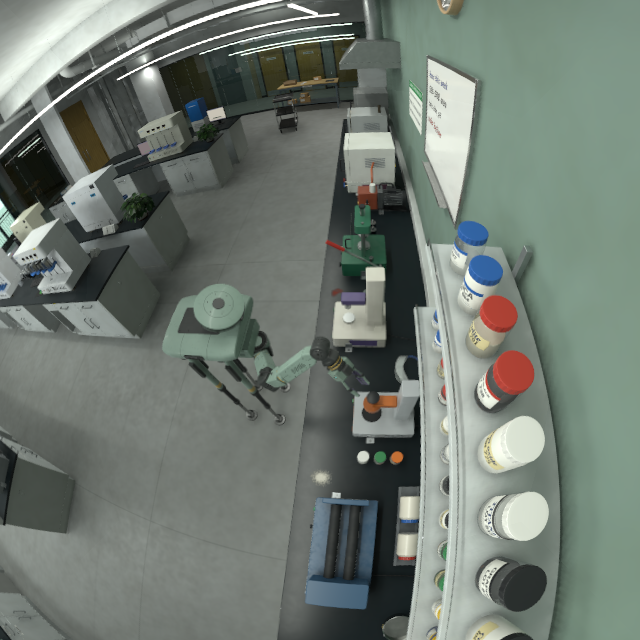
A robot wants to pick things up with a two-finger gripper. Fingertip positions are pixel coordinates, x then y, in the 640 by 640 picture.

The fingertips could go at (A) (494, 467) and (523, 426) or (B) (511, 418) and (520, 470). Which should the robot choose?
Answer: B

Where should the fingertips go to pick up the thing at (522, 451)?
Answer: [[506, 419], [524, 467]]

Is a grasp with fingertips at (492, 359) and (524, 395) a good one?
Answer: Yes

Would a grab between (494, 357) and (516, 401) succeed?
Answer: Yes

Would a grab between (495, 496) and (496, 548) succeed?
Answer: No

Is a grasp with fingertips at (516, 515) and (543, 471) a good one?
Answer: No

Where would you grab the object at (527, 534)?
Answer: [[514, 543], [522, 488]]

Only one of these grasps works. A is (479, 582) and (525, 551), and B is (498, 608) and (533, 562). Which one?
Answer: B

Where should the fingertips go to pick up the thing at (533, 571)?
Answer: [[500, 609], [531, 560]]

